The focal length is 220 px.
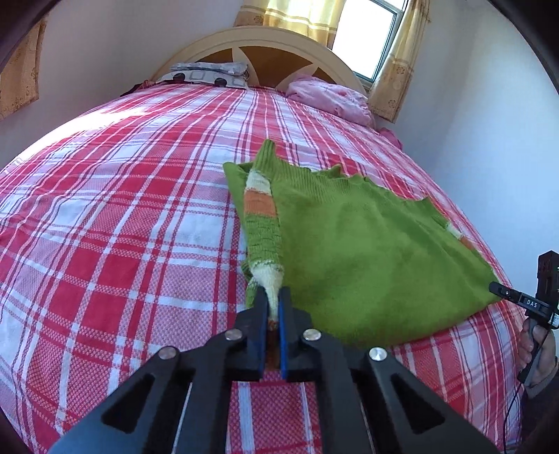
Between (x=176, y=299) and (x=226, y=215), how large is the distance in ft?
0.35

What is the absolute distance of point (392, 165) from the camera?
0.59m

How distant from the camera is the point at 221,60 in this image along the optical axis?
115.0 centimetres

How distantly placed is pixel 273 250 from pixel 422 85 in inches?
90.40

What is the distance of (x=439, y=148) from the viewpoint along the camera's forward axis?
1.42 metres

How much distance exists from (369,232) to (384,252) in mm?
31

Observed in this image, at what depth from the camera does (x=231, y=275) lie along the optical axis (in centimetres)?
16.8

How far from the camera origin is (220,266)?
17.1cm

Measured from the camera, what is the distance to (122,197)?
196mm

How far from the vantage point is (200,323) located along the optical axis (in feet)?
0.43

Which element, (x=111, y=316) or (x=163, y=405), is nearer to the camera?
(x=163, y=405)

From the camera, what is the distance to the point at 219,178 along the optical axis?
0.868 ft

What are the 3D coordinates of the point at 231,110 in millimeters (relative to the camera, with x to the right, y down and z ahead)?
(-127, -385, 556)

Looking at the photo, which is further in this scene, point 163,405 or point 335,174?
point 335,174

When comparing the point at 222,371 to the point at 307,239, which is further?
the point at 307,239

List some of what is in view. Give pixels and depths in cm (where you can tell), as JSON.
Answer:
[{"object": "patterned pillow", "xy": [207, 74], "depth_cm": 99.0}, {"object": "wooden headboard", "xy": [273, 53]}, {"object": "small green knitted sweater", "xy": [353, 241], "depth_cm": 20.3}, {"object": "striped sleeve", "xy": [262, 217], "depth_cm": 17.5}]

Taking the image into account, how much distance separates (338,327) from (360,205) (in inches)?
7.44

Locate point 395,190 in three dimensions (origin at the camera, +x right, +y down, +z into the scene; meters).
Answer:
(0.279, -0.108, 0.423)
